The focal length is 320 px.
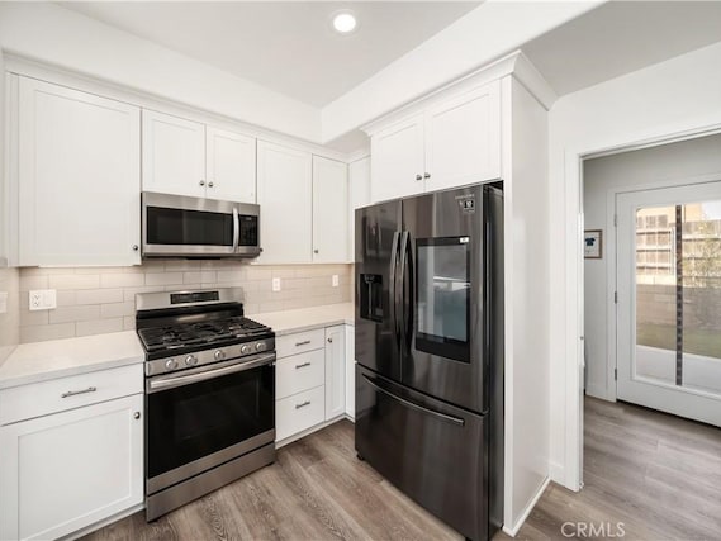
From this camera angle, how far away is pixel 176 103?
2109 millimetres

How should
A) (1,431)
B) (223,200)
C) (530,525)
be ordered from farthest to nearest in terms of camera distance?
(223,200) → (530,525) → (1,431)

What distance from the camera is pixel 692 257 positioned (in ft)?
9.89

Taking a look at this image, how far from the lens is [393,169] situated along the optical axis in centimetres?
233

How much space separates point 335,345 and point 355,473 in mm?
930

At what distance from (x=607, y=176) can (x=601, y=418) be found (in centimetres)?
234

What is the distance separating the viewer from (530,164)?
1.96 m

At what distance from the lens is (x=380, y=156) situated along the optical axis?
2.44 meters

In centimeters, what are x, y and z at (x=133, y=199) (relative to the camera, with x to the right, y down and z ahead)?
(-144, -45, 197)

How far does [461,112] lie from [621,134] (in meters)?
0.93

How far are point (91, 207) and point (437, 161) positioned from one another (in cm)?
210

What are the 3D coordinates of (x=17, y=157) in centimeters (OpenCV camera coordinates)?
(-182, -60, 161)

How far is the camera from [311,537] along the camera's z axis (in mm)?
1690

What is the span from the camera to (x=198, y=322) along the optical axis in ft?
7.90

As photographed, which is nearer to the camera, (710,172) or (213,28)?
(213,28)

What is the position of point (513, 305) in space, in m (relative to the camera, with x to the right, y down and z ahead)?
(0.80, 0.19, 1.75)

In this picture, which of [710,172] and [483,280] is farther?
[710,172]

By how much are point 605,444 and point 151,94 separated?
4.16 metres

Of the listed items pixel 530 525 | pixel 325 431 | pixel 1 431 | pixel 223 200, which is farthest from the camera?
pixel 325 431

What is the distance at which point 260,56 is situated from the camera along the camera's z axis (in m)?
2.17

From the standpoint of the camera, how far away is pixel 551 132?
2214mm

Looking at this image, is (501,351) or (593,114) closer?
(501,351)

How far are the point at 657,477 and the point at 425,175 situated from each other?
8.22 feet
